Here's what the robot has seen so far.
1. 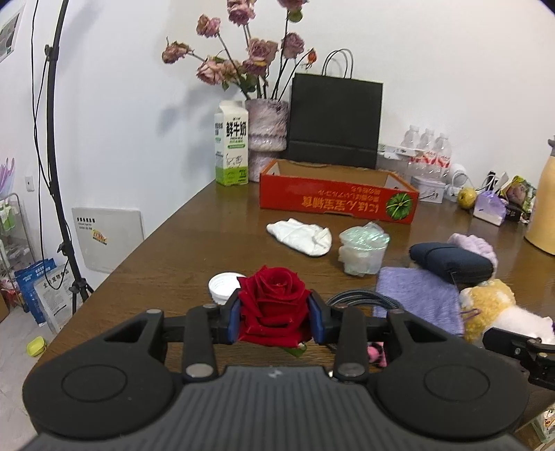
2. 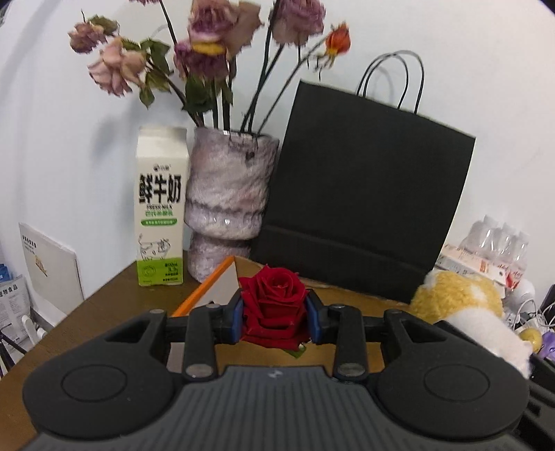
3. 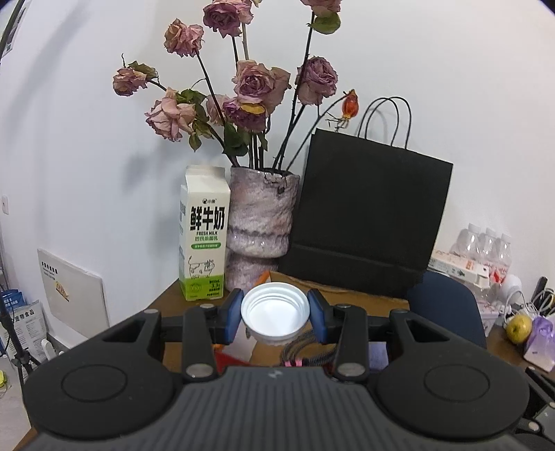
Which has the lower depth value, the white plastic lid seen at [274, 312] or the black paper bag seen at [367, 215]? the white plastic lid
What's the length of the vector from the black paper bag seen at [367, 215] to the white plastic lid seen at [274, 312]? 32.8 centimetres
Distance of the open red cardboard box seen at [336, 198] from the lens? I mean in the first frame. 49.2 centimetres
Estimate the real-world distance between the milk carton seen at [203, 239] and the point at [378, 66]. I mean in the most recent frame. 49.7 centimetres
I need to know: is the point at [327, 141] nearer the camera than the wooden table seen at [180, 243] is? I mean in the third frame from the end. no
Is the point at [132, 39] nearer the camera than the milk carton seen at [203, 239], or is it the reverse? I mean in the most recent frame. the milk carton seen at [203, 239]
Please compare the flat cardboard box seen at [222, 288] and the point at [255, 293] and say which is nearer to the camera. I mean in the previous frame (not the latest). the point at [255, 293]
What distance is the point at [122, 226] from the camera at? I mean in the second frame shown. 53.7 centimetres
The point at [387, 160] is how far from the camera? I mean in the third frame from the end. 69.4 centimetres
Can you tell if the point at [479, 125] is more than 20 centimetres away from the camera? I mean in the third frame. yes
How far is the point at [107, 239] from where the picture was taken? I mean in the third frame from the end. 97.7 centimetres
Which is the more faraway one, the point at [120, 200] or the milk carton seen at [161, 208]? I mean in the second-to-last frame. the point at [120, 200]
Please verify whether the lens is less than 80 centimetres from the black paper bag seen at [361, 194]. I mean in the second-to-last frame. yes
